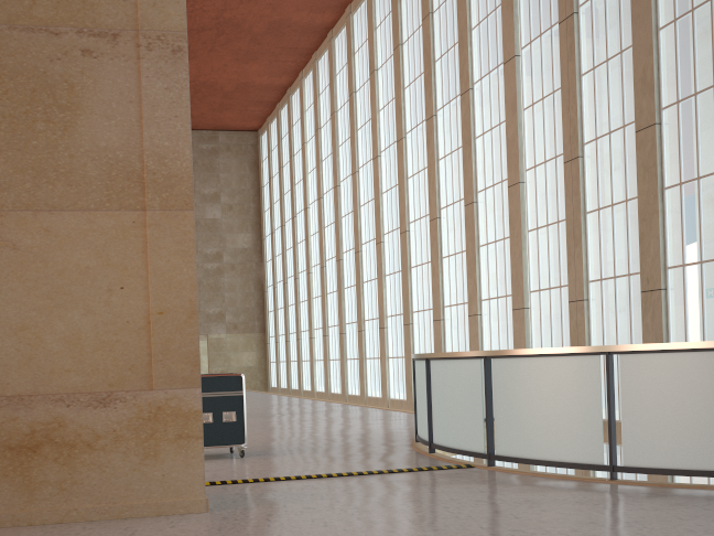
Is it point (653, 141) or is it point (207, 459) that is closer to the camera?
point (207, 459)

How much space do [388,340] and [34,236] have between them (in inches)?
1161

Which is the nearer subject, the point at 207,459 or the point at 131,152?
the point at 131,152

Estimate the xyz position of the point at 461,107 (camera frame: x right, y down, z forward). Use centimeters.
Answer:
(330, -505, 3181)

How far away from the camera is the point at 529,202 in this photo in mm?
27362

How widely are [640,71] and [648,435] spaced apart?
11759mm

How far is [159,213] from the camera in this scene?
1133cm

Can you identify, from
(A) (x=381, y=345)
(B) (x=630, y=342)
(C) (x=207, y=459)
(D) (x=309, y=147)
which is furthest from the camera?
(D) (x=309, y=147)

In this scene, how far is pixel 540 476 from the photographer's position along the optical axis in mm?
13249

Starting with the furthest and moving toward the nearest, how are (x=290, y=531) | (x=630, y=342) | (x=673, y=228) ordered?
(x=630, y=342), (x=673, y=228), (x=290, y=531)

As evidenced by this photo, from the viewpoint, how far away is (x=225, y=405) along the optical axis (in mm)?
17399

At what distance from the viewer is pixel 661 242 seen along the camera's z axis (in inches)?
827

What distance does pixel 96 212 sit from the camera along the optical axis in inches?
440

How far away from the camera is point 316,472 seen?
14.7 metres

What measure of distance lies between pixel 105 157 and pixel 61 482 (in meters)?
3.73

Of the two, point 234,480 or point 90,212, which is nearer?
point 90,212

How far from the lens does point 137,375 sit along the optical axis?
11.1m

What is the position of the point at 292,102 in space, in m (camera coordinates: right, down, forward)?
(-3.70, -9.39, 56.89)

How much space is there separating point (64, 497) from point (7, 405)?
1216 millimetres

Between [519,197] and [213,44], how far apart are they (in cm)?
2587

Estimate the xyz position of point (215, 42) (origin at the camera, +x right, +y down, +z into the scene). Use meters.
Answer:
(-6.90, -10.88, 48.67)

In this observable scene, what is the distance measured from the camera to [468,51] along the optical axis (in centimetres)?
3124

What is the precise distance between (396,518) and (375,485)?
2.76 meters
